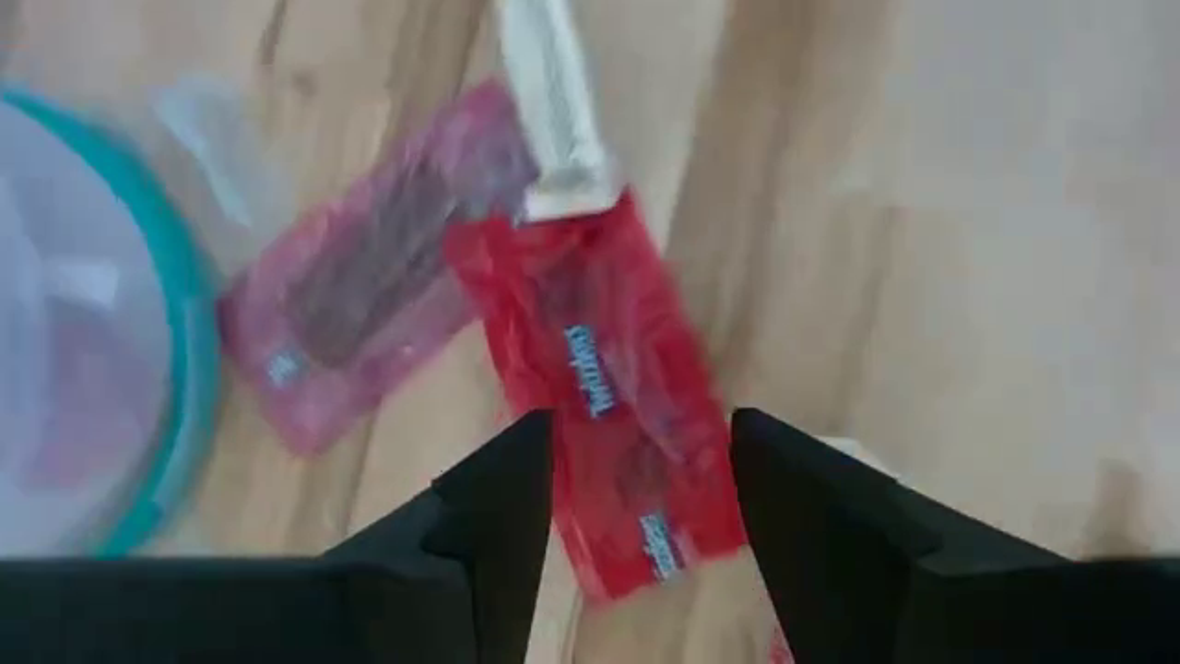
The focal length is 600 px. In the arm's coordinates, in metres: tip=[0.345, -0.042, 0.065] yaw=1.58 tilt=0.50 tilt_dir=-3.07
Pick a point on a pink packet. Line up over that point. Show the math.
Pink packet: at (360, 294)
Where the gripper would land: (640, 436)
Error right in the image: about -0.077 m
Error up in the image: about 0.039 m
Image right, in the arm's axes = (cos(yaw), sin(yaw)) = (cos(1.58), sin(1.58)) = (-0.009, 1.000)
Image up, in the arm's axes = (-sin(yaw), cos(yaw)) = (-1.000, -0.009)
Move = error right * image right + error up * image up = -0.077 * (-0.009, 1.000) + 0.039 * (-1.000, -0.009) = (-0.038, -0.077) m
New position = tip + move = (0.345, -0.042) + (-0.038, -0.077) = (0.307, -0.119) m
Distance to move = sqrt((-0.038)^2 + (-0.077)^2) = 0.086 m
Lined up before the move (within 0.02 m)? 0.086 >= 0.02, so no
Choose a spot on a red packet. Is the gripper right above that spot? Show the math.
Red packet: at (600, 406)
Where the gripper would land: (640, 436)
Error right in the image: about -0.010 m
Error up in the image: about 0.007 m
Image right, in the arm's axes = (cos(yaw), sin(yaw)) = (cos(1.58), sin(1.58)) = (-0.009, 1.000)
Image up, in the arm's axes = (-sin(yaw), cos(yaw)) = (-1.000, -0.009)
Move = error right * image right + error up * image up = -0.010 * (-0.009, 1.000) + 0.007 * (-1.000, -0.009) = (-0.007, -0.010) m
New position = tip + move = (0.345, -0.042) + (-0.007, -0.010) = (0.338, -0.052) m
Distance to move = sqrt((-0.007)^2 + (-0.010)^2) = 0.012 m
Lined up (within 0.02 m)? 0.012 < 0.02, so yes
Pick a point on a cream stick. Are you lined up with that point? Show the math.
Cream stick: at (550, 102)
Where the gripper would land: (640, 436)
Error right in the image: about -0.023 m
Error up in the image: about 0.088 m
Image right, in the arm's axes = (cos(yaw), sin(yaw)) = (cos(1.58), sin(1.58)) = (-0.009, 1.000)
Image up, in the arm's axes = (-sin(yaw), cos(yaw)) = (-1.000, -0.009)
Move = error right * image right + error up * image up = -0.023 * (-0.009, 1.000) + 0.088 * (-1.000, -0.009) = (-0.088, -0.024) m
New position = tip + move = (0.345, -0.042) + (-0.088, -0.024) = (0.257, -0.066) m
Distance to move = sqrt((-0.088)^2 + (-0.024)^2) = 0.091 m
Lined up (within 0.02 m)? 0.091 >= 0.02, so no
